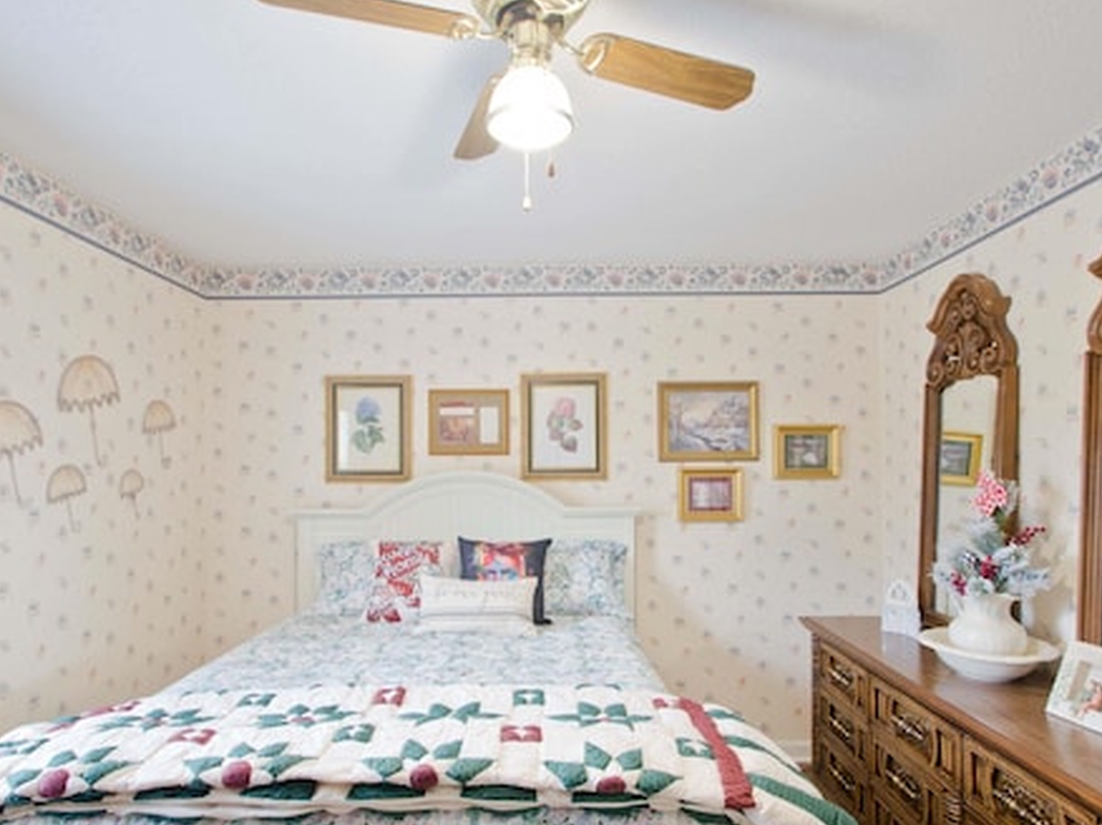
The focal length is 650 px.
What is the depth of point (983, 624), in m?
2.045
